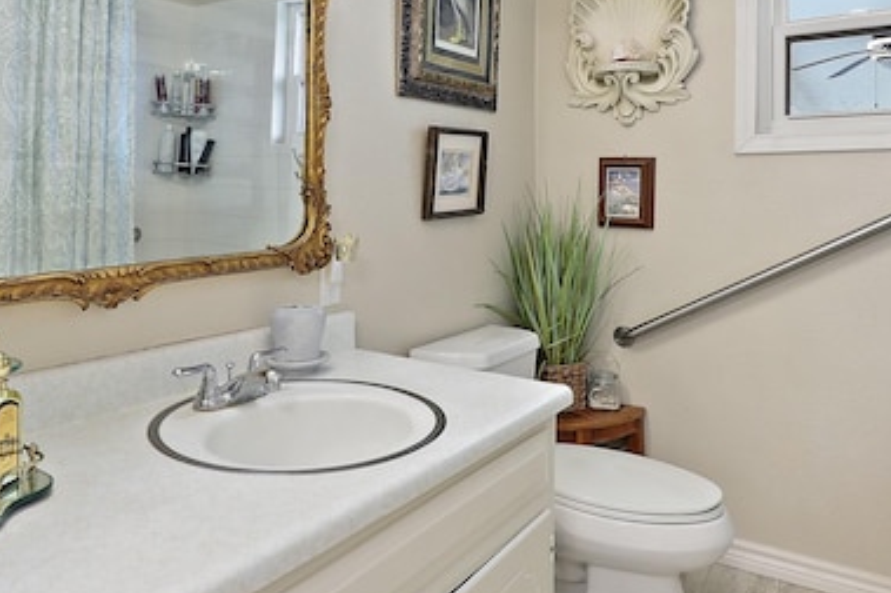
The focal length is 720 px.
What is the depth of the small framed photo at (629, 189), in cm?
237.7
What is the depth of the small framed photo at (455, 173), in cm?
206.1
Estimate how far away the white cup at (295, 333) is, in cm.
143.2
